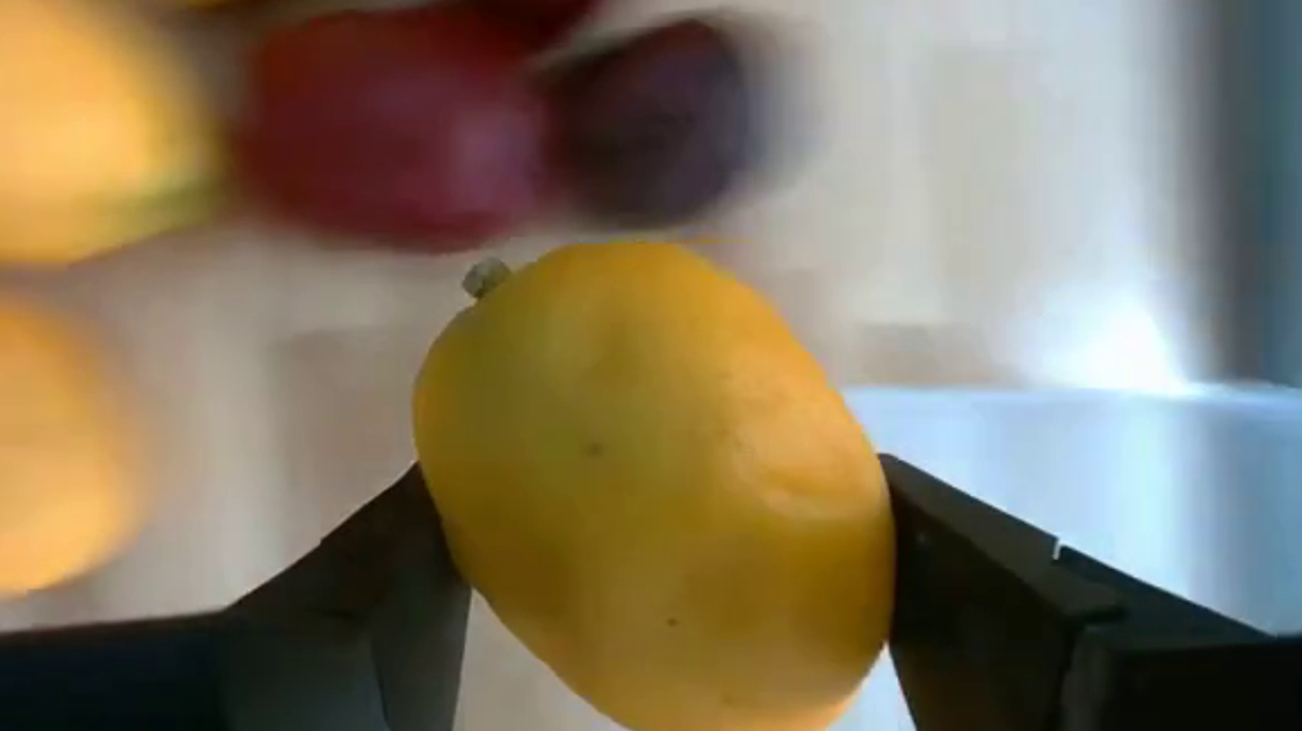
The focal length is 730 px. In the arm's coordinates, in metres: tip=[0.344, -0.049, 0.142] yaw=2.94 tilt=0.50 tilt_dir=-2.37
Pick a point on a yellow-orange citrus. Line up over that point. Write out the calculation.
Yellow-orange citrus: pixel (655, 486)
Where the gripper would land: (692, 487)
Error right in the picture ~ -0.016 m
Error up in the picture ~ 0.004 m
Picture right, in the arm's axes = (cos(yaw), sin(yaw)) = (cos(2.94), sin(2.94)) = (-0.980, 0.200)
Picture up, in the arm's axes = (-sin(yaw), cos(yaw)) = (-0.200, -0.980)
Move = error right * picture right + error up * picture up = -0.016 * (-0.980, 0.200) + 0.004 * (-0.200, -0.980) = (0.015, -0.007) m
Target = tip + move = (0.344, -0.049) + (0.015, -0.007) = (0.359, -0.056) m
Length of the move = sqrt(0.015**2 + (-0.007)**2) = 0.017 m
Lined up before the move (within 0.02 m)? 0.017 < 0.02, so yes
